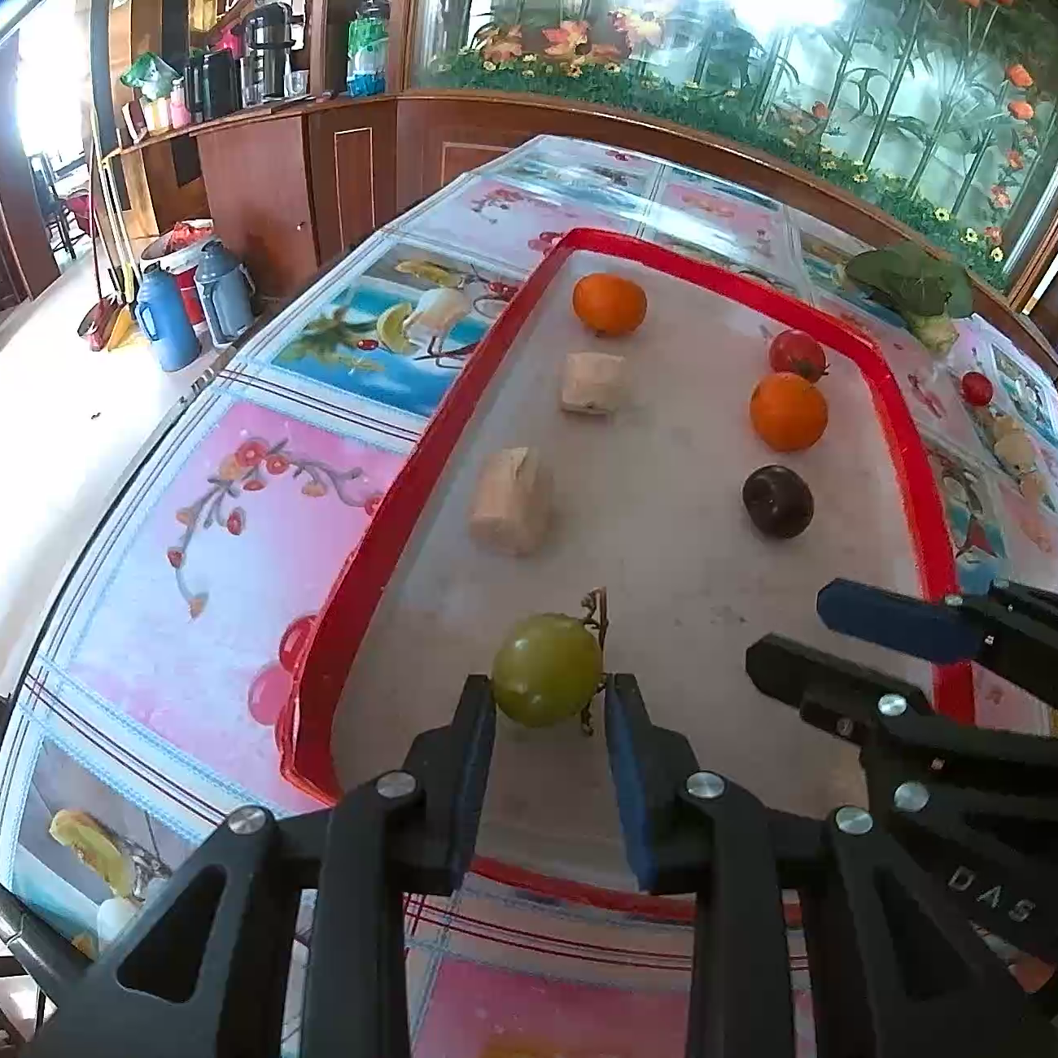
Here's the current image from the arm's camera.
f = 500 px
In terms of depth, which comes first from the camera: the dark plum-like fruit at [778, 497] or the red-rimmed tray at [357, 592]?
the red-rimmed tray

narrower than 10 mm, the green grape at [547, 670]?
nope

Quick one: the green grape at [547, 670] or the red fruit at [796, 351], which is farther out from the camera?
the red fruit

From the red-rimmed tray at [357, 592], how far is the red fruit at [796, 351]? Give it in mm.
about 226 mm

